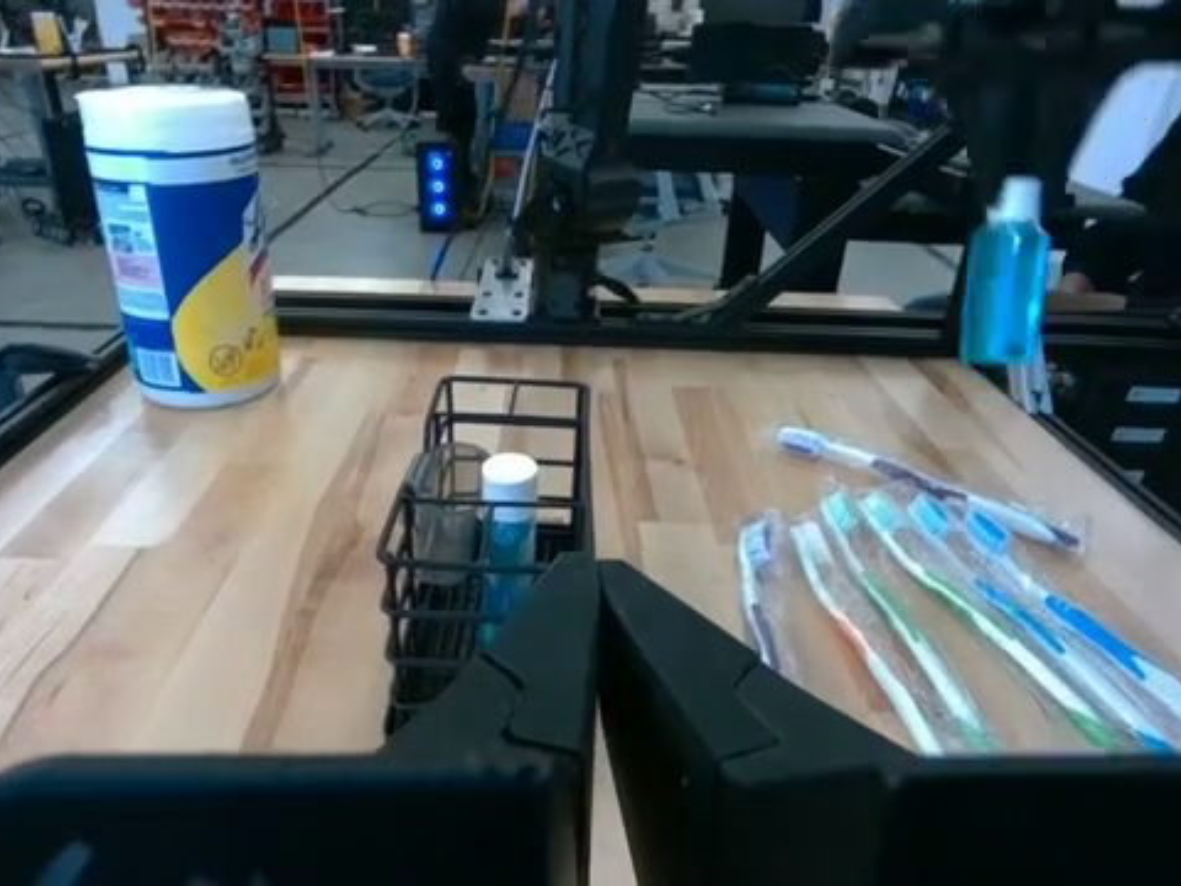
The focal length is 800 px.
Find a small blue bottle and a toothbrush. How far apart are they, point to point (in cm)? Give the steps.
Small blue bottle: pixel (1010, 249), depth ≈ 39.9 cm
Toothbrush: pixel (800, 441), depth ≈ 54.7 cm
Offset in the image plane ≈ 11.0 cm
Depth offset = 54.7 − 39.9 = 14.8 cm
Straight-line distance = √(offset in the image plane² + depth offset²) = √(11.0² + 14.8²) = 18.4 cm
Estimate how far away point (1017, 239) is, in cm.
39.7
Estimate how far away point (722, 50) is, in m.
1.144
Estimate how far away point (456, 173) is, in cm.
380.0
